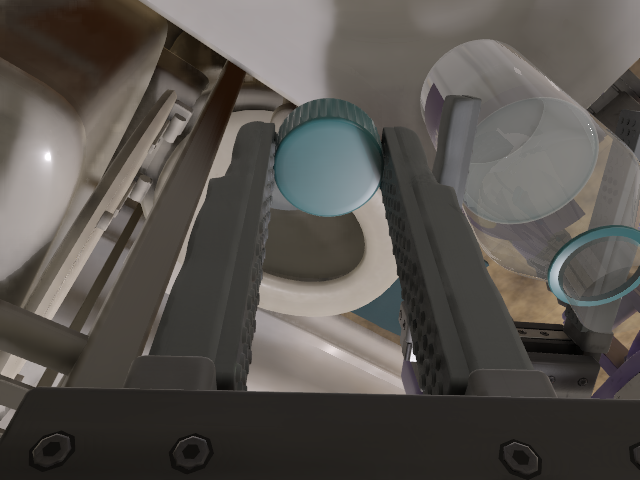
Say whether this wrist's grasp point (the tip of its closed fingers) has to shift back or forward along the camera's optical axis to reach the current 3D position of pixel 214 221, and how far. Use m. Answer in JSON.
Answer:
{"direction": "back", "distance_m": 0.054}

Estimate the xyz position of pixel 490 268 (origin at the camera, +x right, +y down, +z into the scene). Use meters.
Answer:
(0.470, 0.078, 1.407)

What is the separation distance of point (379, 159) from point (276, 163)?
31 millimetres

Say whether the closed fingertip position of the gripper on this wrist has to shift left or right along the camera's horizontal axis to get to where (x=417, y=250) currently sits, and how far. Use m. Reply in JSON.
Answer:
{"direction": "right", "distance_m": 0.018}

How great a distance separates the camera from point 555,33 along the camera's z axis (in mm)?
293

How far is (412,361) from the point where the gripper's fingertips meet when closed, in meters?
0.120

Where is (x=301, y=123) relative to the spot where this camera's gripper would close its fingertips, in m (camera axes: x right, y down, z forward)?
(-0.008, -0.004, -0.020)

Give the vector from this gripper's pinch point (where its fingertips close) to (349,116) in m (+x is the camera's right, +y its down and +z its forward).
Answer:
(0.006, -0.006, -0.017)

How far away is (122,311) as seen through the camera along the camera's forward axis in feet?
0.581

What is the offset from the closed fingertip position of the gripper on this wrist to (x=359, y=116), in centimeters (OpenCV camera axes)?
(0.9, -0.7, -1.3)

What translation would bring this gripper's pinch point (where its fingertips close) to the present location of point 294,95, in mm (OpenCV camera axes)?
(-18, -58, 143)

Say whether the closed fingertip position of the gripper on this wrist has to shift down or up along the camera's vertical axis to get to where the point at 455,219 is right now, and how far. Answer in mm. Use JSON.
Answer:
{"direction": "down", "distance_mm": 25}

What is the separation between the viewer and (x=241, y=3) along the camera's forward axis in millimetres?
283

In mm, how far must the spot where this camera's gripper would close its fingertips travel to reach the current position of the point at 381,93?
163

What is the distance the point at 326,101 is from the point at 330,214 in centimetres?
3.5

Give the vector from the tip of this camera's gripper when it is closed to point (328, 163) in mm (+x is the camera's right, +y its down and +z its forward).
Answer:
(0, 7, -13)

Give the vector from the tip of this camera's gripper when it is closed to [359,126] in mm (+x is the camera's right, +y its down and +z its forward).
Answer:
(9, -3, -20)

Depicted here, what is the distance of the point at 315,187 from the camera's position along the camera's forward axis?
157mm

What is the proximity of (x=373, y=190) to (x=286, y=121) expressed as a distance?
0.113 ft

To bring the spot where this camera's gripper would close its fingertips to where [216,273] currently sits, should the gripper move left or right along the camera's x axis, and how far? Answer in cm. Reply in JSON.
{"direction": "left", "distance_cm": 2.2}
